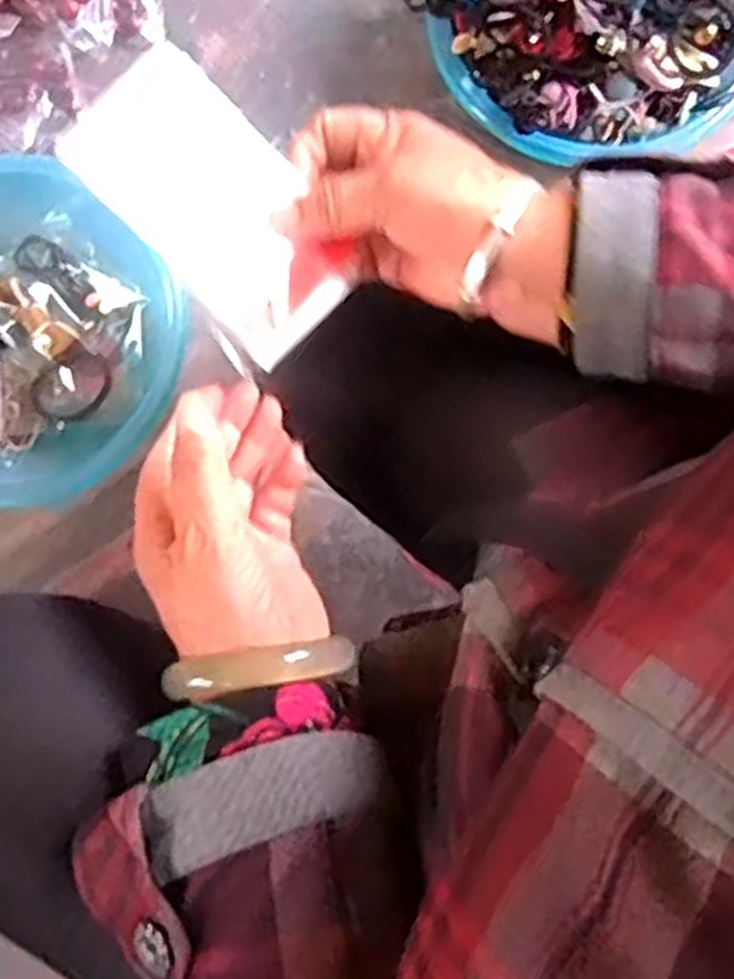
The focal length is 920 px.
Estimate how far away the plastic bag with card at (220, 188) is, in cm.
39.4
